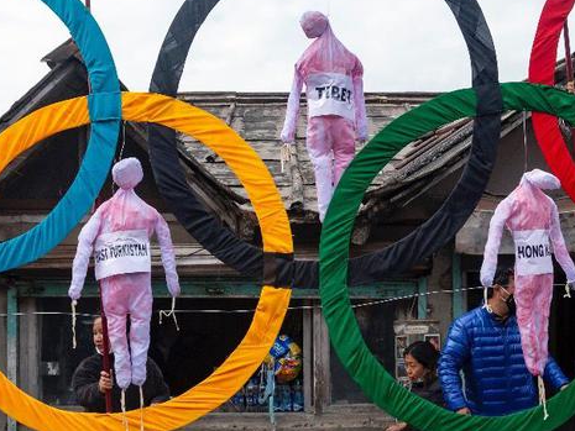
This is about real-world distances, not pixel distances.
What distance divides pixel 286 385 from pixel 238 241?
2851mm

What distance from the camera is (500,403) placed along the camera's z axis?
242 inches

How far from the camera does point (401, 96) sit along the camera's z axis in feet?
33.9

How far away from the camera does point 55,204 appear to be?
7.84m

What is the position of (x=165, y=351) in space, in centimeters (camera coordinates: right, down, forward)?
(-102, 114, 806)

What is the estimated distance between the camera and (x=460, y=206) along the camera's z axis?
17.5 ft

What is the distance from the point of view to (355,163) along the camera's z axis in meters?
5.27

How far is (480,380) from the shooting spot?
20.2 ft

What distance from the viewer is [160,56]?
5.39 meters

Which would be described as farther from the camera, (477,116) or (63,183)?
(63,183)

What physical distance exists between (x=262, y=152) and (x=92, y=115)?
318 cm

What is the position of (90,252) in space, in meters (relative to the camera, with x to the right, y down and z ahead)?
(-1.10, 0.21, 5.46)

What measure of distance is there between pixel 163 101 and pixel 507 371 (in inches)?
108

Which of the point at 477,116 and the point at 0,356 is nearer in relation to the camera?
the point at 477,116

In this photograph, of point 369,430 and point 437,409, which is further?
point 369,430

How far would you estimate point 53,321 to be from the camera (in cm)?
807

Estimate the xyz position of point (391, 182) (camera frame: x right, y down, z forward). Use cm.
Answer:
(78, -25, 718)

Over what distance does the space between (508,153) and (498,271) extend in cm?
229

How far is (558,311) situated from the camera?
9551 mm

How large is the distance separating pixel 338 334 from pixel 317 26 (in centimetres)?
170

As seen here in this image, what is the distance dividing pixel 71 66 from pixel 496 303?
11.0ft
